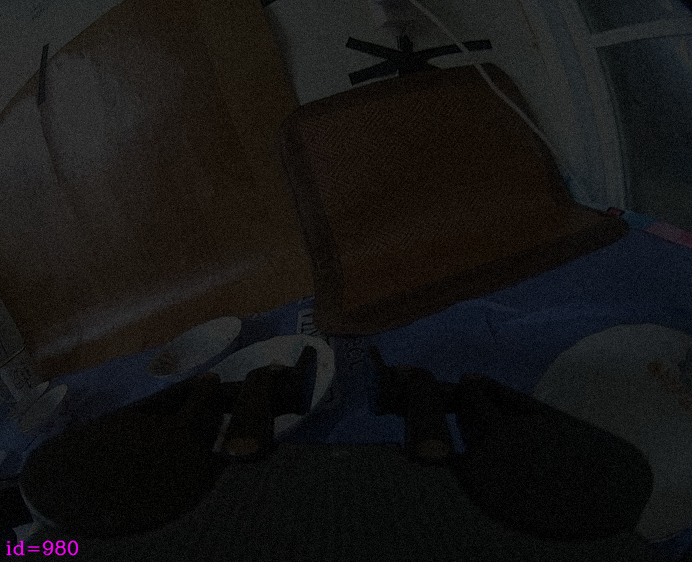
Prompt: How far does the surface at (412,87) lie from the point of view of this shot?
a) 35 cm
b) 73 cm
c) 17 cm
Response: a) 35 cm

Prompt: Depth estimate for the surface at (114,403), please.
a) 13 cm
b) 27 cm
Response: b) 27 cm

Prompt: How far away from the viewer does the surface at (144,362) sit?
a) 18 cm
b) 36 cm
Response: b) 36 cm

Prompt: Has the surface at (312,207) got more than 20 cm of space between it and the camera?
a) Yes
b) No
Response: a) Yes

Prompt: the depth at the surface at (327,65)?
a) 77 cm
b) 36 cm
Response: b) 36 cm

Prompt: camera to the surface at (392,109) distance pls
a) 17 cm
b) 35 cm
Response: b) 35 cm

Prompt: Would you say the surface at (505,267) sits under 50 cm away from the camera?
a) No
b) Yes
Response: b) Yes

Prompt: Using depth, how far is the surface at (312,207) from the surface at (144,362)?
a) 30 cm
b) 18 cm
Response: a) 30 cm

